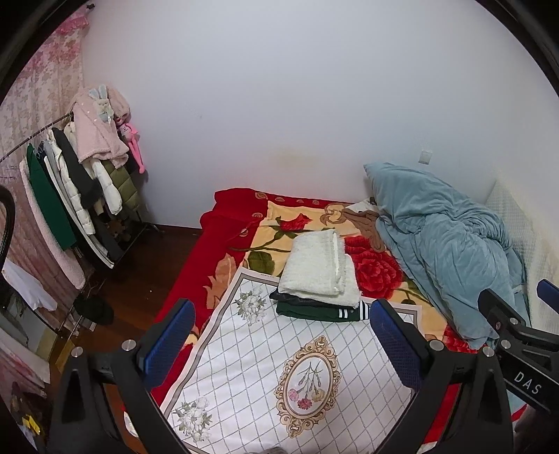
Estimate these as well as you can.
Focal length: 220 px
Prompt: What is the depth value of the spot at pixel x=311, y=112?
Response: Approx. 99.3cm

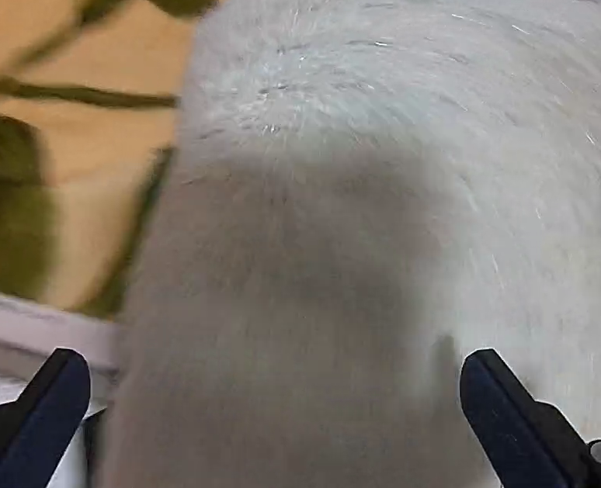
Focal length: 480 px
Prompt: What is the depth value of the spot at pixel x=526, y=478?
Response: Approx. 7.9cm

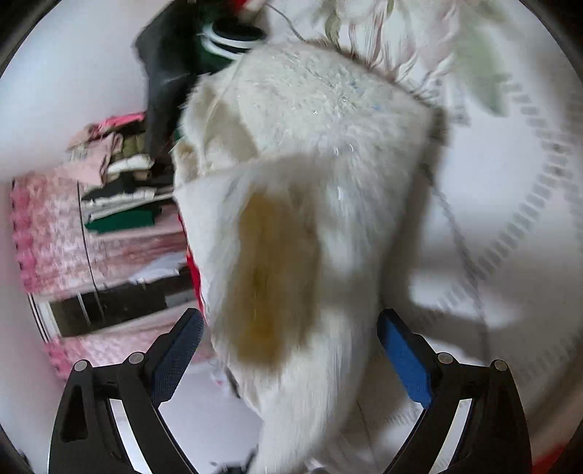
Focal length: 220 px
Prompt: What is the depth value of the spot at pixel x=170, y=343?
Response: Approx. 7.1cm

